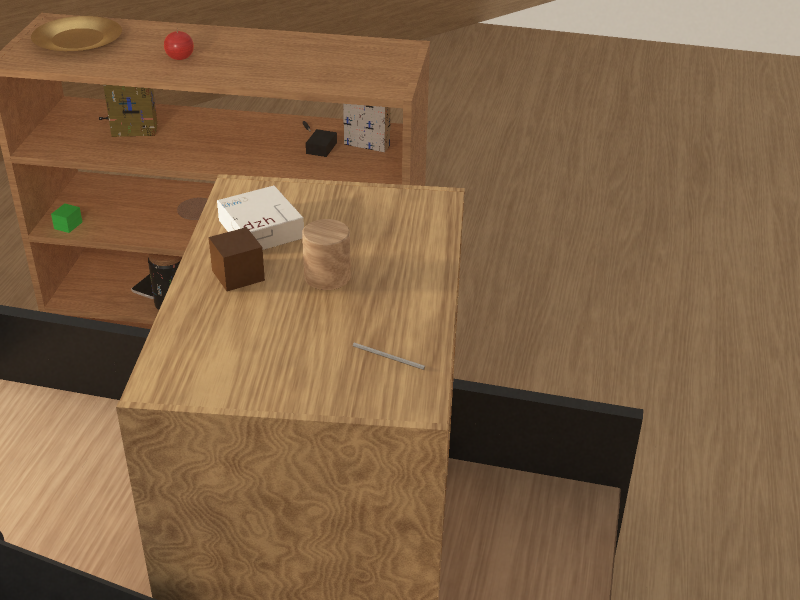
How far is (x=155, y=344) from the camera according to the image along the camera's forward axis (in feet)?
3.361

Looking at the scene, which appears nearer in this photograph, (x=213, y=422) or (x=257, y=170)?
(x=213, y=422)

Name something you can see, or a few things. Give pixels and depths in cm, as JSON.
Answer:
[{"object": "cube", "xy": [236, 259], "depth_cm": 107.8}]

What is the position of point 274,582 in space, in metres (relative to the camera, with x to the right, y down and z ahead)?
(-0.125, 0.282, 1.079)

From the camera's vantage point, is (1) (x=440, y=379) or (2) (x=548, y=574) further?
(2) (x=548, y=574)

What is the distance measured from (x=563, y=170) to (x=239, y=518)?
3.203 meters

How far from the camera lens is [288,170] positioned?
91.98 inches

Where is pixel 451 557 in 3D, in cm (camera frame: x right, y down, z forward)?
(6.6, 33.1, 138.8)

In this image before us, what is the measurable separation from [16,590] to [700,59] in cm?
435.9

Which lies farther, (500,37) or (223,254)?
(500,37)

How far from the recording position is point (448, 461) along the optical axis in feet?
5.009

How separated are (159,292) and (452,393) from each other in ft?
4.267

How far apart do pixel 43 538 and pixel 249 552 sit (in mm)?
475

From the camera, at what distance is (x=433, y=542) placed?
1023 mm

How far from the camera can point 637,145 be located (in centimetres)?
422.4

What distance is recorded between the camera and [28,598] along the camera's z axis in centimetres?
115.7

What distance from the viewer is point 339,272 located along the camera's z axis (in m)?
1.089

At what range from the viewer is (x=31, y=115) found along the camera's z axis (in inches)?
96.39
